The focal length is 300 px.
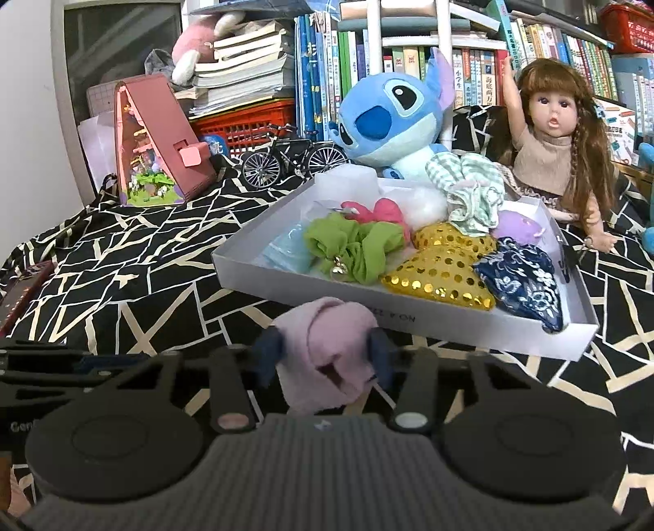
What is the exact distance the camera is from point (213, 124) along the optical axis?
52.2cm

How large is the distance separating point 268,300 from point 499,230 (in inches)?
8.29

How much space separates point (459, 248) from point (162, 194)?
48.8cm

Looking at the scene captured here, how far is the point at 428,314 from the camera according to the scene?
18.1cm

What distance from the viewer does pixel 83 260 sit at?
0.340 m

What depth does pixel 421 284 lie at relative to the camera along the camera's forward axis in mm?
198

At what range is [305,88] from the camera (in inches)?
17.84

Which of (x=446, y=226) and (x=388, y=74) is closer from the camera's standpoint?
(x=446, y=226)

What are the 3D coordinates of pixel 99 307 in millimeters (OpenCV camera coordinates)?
(-224, 47, 244)

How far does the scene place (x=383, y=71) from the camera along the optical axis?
418 millimetres

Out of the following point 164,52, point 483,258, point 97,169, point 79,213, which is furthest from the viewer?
point 164,52

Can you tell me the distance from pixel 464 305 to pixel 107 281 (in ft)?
1.170

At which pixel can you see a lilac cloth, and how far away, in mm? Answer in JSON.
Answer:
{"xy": [327, 351], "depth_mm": 123}

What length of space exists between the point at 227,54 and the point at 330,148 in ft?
0.978

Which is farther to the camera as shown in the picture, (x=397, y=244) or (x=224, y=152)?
(x=224, y=152)

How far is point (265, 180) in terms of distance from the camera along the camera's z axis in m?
0.496

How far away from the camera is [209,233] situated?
14.12 inches

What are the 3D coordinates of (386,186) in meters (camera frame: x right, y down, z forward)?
(0.081, -0.096, 0.379)
